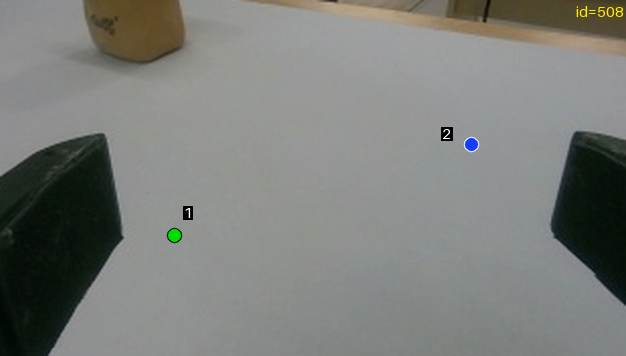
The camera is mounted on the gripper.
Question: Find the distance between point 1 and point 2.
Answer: Roughly 6.9 inches.

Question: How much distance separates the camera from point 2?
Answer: 10.4 inches from the camera.

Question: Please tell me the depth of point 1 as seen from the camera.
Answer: The depth is 8.3 inches.

